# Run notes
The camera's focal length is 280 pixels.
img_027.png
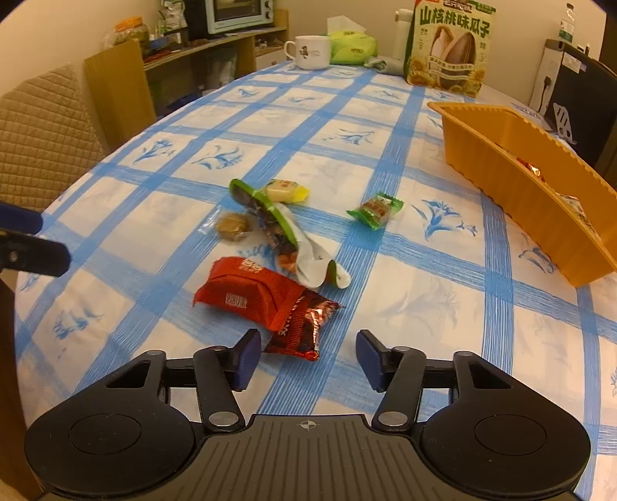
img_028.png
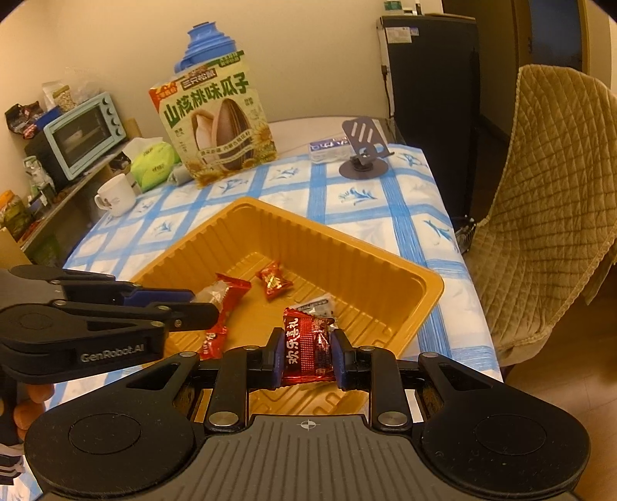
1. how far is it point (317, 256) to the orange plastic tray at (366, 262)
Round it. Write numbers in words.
Six centimetres.
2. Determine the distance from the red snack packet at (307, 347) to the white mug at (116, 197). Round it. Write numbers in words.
Sixty-five centimetres.
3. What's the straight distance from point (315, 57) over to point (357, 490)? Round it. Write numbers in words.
One hundred twenty-three centimetres.
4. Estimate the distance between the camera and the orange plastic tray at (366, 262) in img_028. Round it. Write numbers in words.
Twenty-five centimetres.
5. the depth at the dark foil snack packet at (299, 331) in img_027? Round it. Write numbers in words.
Sixteen centimetres.
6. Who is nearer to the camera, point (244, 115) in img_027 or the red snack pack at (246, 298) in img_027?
The red snack pack at (246, 298) in img_027.
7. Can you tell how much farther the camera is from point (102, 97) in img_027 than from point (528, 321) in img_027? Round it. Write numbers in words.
Fifty-seven centimetres.
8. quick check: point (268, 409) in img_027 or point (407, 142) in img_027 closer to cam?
Point (268, 409) in img_027.
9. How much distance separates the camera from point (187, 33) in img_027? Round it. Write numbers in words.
Seventy-eight centimetres.
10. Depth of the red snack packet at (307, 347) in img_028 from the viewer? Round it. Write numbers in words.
Thirteen centimetres.
